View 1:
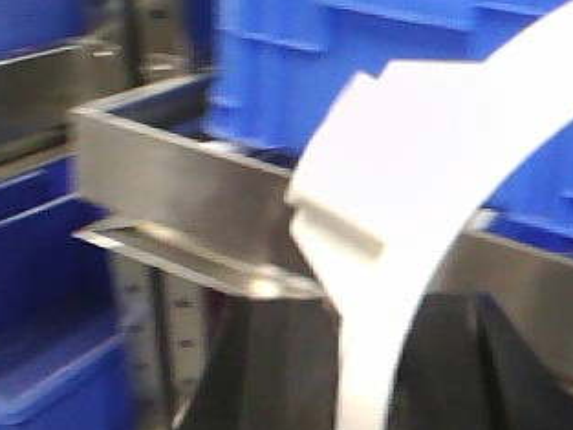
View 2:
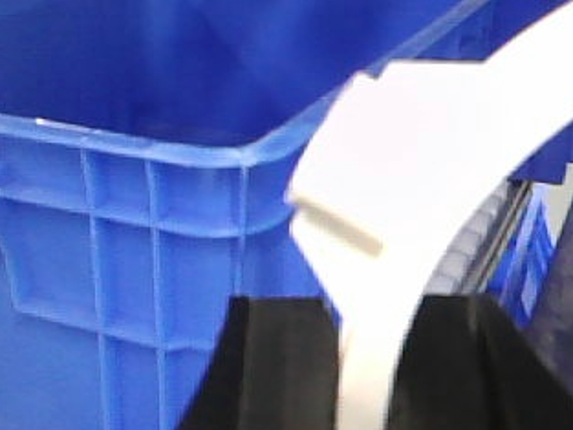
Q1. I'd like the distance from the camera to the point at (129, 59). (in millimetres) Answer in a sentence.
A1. The distance from the camera to the point at (129, 59) is 754 mm.

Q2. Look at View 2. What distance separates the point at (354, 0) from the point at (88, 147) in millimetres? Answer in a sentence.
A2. The point at (354, 0) and the point at (88, 147) are 406 mm apart.

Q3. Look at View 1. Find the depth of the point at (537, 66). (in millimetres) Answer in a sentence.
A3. The point at (537, 66) appears at a camera distance of 101 mm.

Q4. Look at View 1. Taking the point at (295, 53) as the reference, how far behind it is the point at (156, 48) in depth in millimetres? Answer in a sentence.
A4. The difference in camera distance, the point at (156, 48) minus the point at (295, 53), is 176 mm.

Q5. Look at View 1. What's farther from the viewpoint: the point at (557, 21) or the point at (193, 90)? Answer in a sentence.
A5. Of the pair the point at (557, 21) and the point at (193, 90), the one farther out is the point at (193, 90).

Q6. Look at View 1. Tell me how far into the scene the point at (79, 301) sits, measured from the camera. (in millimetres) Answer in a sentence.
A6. The point at (79, 301) is at a depth of 1432 mm.

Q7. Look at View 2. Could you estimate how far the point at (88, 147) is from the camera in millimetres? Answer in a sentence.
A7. The range from the camera to the point at (88, 147) is 318 mm.

